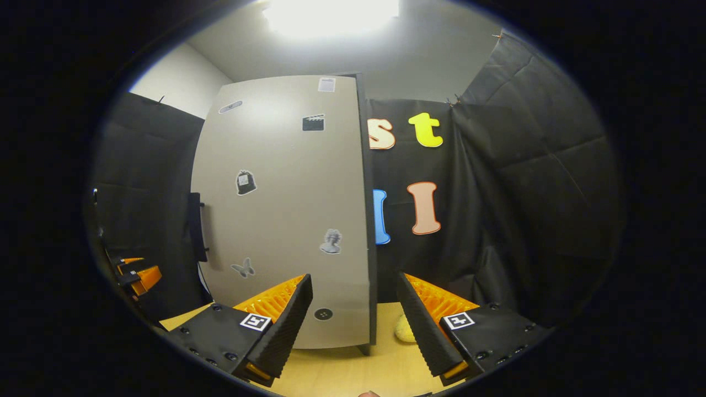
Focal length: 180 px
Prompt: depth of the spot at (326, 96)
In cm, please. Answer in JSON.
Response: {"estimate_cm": 30.2}

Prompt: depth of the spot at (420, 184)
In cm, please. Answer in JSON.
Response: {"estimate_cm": 83.1}

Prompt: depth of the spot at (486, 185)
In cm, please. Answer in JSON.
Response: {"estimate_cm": 64.8}

